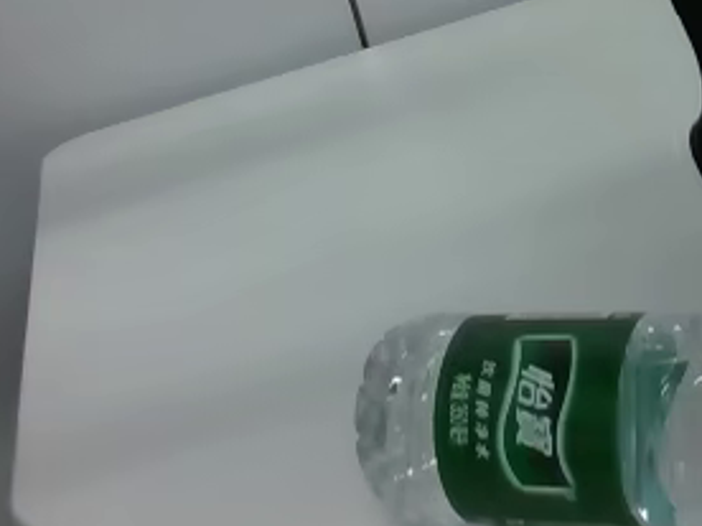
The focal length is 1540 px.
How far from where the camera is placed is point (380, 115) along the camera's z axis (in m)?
0.794

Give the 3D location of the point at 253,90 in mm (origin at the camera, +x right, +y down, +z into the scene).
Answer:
(-56, -99, 890)

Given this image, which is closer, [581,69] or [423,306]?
[423,306]

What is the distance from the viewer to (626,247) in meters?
0.587

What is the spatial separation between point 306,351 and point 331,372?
2.3 centimetres

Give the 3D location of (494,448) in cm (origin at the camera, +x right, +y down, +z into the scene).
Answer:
(3.8, 4.9, 40.6)

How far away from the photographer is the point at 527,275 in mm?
588

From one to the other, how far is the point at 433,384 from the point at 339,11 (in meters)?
0.505

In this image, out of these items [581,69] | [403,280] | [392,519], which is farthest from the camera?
[581,69]

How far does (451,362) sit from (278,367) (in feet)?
0.542

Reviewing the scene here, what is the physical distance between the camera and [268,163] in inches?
30.56

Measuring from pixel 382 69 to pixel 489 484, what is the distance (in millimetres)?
483

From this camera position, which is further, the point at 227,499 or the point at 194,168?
the point at 194,168

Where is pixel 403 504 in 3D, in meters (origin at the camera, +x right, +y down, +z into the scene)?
(0.015, 0.067, 0.437)

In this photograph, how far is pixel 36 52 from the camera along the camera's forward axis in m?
0.873

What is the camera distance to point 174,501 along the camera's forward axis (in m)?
0.518

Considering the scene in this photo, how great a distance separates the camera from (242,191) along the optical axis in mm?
750

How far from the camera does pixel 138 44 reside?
2.895 feet

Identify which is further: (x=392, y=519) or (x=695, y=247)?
(x=695, y=247)

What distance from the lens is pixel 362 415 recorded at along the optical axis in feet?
1.461

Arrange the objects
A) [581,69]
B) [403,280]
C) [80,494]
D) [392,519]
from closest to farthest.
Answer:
1. [392,519]
2. [80,494]
3. [403,280]
4. [581,69]

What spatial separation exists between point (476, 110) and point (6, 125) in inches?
11.09

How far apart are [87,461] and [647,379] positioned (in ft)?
0.778
